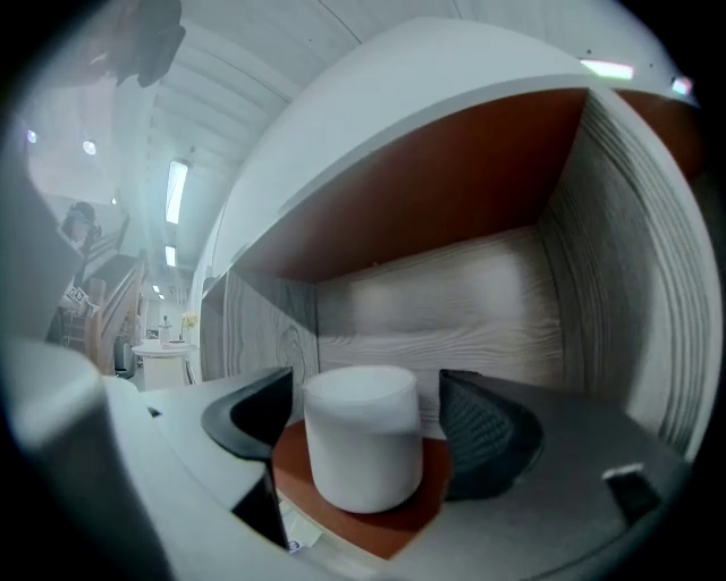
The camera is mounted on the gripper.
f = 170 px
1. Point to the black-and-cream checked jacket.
The camera can't see the black-and-cream checked jacket from here.
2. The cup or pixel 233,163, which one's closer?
The cup
